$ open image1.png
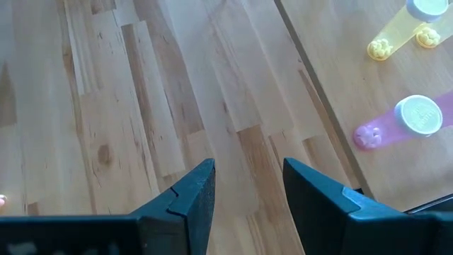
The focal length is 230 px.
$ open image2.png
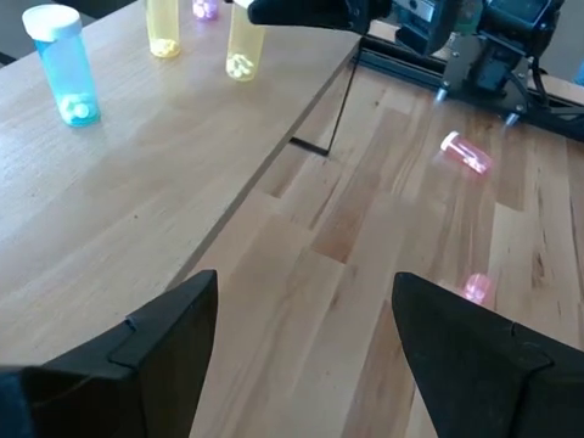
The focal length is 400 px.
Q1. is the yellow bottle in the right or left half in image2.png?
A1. left

